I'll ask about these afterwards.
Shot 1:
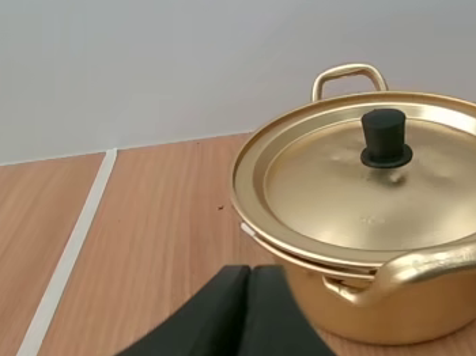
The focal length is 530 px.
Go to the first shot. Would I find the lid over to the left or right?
Right.
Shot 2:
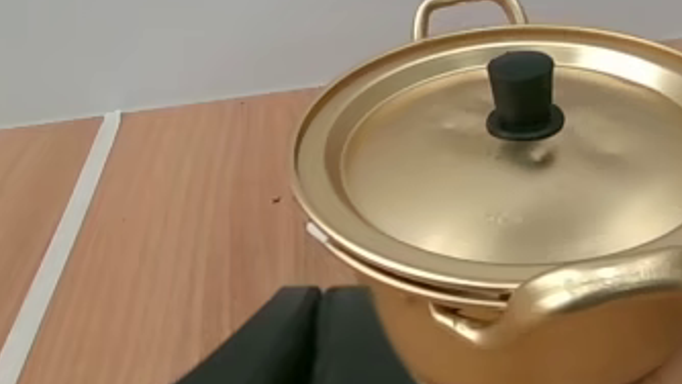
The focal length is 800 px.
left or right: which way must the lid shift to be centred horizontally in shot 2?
Left.
